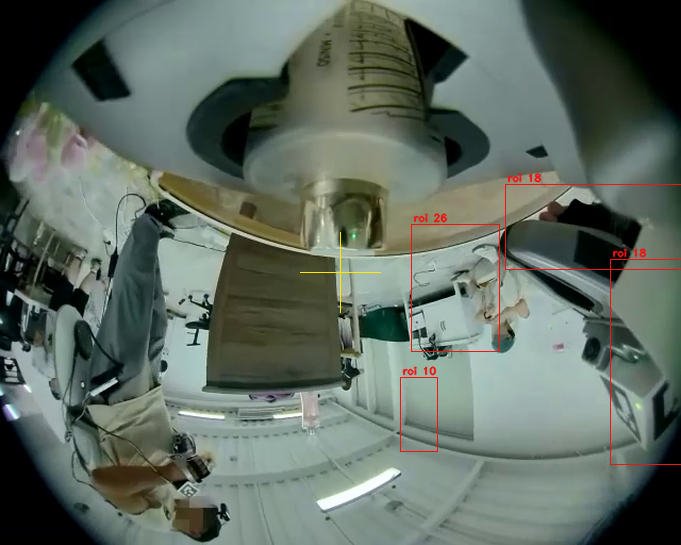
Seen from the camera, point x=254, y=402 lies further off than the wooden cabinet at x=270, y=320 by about 2.97 m.
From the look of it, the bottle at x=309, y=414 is 0.50 m from the camera.
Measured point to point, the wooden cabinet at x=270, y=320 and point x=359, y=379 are 4.56 m apart.
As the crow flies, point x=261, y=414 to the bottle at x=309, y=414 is 4.66 m.
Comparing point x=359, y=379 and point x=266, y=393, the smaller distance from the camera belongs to point x=266, y=393.
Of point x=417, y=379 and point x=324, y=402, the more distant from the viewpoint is point x=324, y=402.
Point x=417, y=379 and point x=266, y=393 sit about 3.27 m from each other.
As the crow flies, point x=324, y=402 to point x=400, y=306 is 4.30 m.
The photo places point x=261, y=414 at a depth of 3.22 m.
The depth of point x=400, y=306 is 3.05 m.
